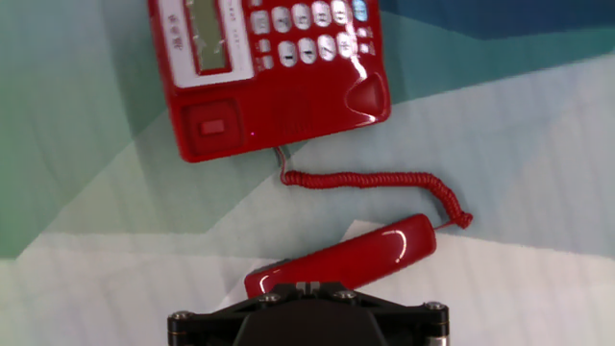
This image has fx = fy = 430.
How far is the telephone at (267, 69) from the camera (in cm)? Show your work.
True size ≈ 20.2 cm
Opposite edges: (163, 82), (381, 55)
Size in pixels = √((381 - 163)² + (82 - 55)²) = 220 px
Distance from the camera = focal length · true size / size in pixels = 430 · 20.2 / 220 = 39.5 cm
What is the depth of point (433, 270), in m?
0.463
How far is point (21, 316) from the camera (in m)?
0.438
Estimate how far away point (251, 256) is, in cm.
44.9
